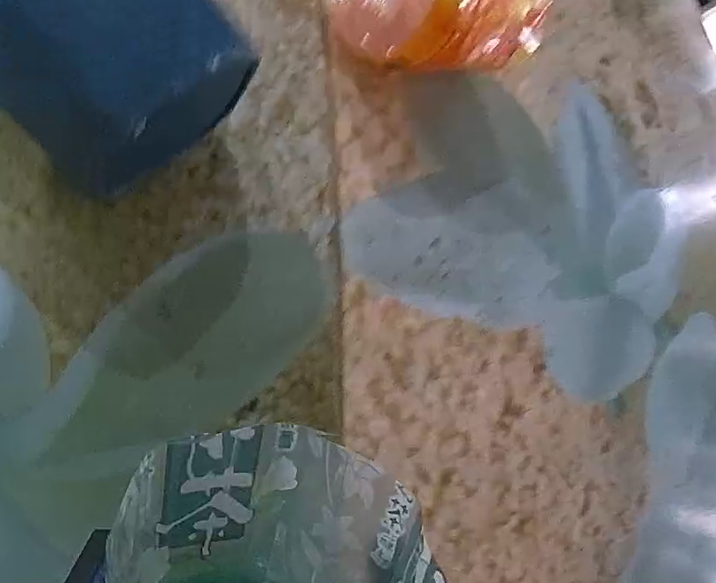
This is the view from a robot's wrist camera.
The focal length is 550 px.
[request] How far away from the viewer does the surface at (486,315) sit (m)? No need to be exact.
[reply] Roughly 0.19 metres.
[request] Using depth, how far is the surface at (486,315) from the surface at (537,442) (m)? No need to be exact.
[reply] Estimated: 0.05 metres.
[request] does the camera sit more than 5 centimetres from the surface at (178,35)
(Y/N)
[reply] Y.
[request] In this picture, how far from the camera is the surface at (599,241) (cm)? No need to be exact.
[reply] I'd estimate 22 centimetres.
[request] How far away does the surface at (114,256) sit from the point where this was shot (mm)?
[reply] Around 147 millimetres.
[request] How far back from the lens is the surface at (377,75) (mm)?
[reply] Approximately 193 millimetres.
